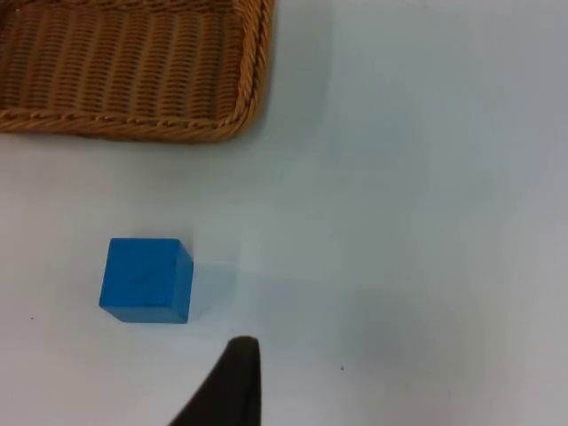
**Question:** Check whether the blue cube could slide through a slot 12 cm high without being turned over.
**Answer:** yep

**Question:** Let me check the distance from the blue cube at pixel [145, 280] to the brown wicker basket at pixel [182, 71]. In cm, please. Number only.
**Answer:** 20.7

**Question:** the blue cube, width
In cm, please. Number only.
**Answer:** 6.2

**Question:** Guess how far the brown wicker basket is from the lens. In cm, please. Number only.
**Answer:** 47.8

